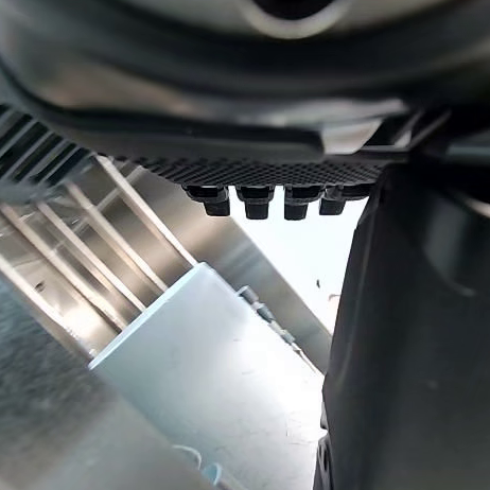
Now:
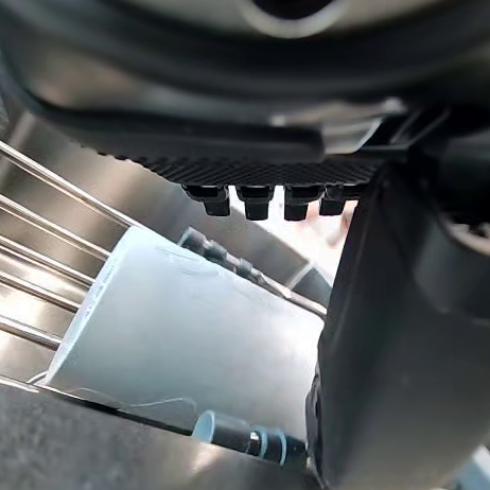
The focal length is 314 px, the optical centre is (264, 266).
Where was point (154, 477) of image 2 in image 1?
out of view
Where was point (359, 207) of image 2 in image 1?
on the gripper
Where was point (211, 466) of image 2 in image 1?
out of view
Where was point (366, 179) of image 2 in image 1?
on the gripper
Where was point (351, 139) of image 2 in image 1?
on the gripper
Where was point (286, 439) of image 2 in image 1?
out of view
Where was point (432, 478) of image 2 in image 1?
out of view
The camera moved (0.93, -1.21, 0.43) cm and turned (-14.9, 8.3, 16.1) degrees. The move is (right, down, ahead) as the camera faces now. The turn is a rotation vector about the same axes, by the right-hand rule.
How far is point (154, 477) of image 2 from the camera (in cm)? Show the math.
Same point in image 1: out of view, so can't triangulate
Depth ~ 7.6 cm
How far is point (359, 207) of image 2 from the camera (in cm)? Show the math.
Same point in image 1: it moves with the camera, so can't triangulate
Depth ~ 6.3 cm
